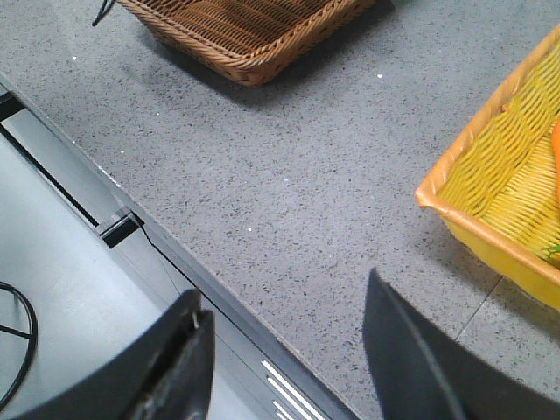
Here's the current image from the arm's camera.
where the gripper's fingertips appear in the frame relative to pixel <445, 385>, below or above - Above.
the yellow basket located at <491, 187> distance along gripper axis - 238 mm.
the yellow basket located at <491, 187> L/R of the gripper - Right.
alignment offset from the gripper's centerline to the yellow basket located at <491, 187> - 169 mm right / 44 mm down.
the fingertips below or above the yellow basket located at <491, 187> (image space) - Below.
